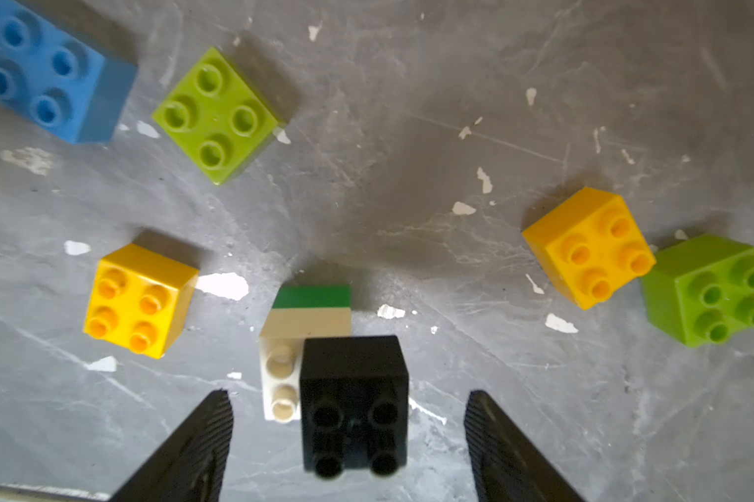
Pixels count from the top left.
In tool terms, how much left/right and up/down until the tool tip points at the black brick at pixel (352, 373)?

Right: 0.2 cm / up: 1.0 cm

